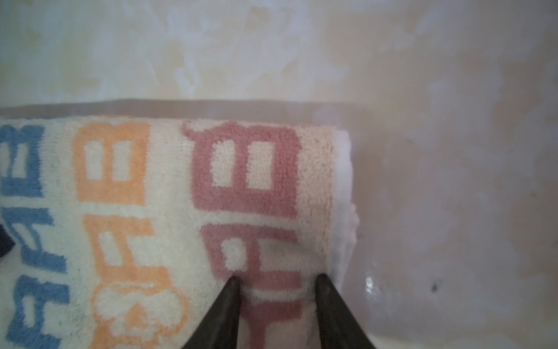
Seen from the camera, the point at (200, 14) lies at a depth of 97 millimetres.
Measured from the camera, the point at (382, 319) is 95 millimetres away.
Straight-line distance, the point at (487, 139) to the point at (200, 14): 140 millimetres.
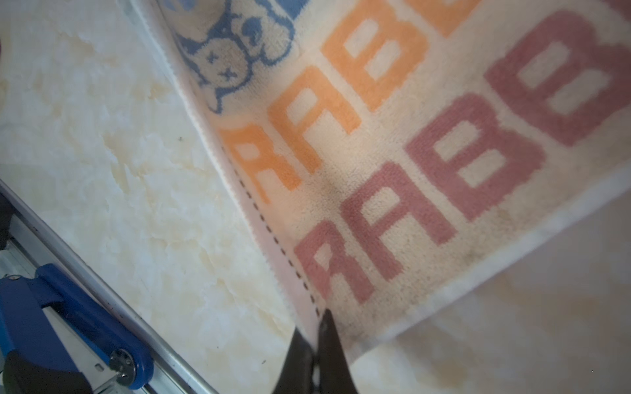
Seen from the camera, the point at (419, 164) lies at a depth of 102 millimetres.
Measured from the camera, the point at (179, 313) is 166 millimetres away.
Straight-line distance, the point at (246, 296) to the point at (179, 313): 64 millimetres.
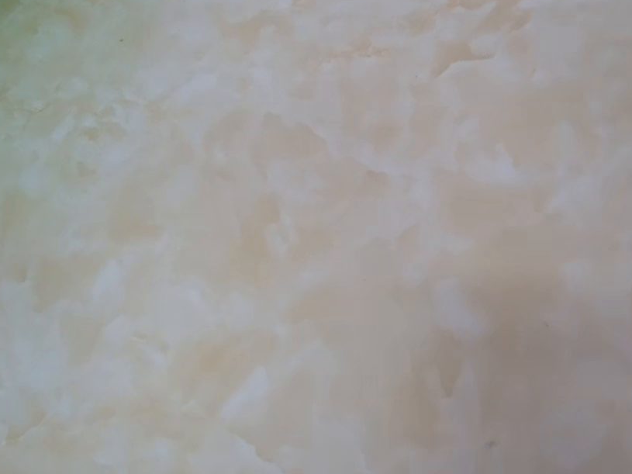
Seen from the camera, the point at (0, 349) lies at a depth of 241 millimetres.
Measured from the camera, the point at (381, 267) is 206 millimetres away.
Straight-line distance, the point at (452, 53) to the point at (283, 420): 164 millimetres.
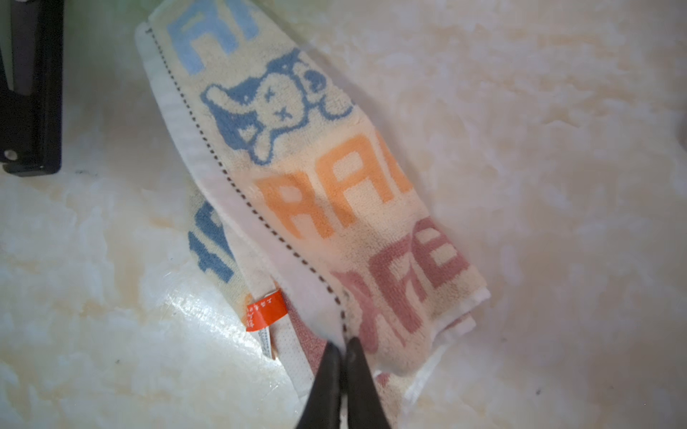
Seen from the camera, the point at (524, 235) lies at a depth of 170 millimetres.
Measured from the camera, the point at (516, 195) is 172 millimetres away.
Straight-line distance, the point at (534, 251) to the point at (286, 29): 237 millimetres.
